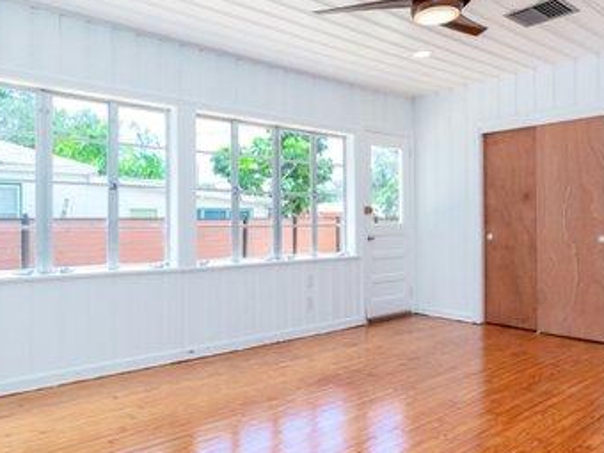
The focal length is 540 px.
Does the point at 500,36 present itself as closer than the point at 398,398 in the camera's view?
No

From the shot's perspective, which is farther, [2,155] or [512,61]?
[512,61]

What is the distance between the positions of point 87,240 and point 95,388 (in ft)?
3.63

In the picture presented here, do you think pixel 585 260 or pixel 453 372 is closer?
pixel 453 372

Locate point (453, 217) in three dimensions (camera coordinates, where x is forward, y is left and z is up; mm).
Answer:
(6329, -1766, 104)

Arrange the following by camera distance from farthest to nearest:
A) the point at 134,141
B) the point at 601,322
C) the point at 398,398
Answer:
the point at 601,322, the point at 134,141, the point at 398,398

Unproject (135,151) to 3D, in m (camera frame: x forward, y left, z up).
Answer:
(4.36, 1.37, 0.61)

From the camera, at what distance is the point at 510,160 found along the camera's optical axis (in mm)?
5877

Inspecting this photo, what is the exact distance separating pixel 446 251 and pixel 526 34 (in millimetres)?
2676

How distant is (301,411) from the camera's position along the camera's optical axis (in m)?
3.35

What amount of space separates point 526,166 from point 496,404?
10.1 feet

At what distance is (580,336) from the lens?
17.4ft

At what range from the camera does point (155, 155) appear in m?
4.50

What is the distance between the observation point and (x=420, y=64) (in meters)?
5.28

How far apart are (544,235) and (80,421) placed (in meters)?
4.63

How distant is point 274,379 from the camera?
13.2 feet

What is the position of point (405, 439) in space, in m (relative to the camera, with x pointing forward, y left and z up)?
(2.92, -0.56, -1.15)

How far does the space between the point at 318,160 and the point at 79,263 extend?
279 cm

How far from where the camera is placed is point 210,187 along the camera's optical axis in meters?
4.85

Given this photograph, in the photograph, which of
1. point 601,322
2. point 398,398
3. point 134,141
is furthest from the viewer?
point 601,322

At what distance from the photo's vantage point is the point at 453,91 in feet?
20.7

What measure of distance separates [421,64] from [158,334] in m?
3.53

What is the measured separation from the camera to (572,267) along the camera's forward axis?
211 inches
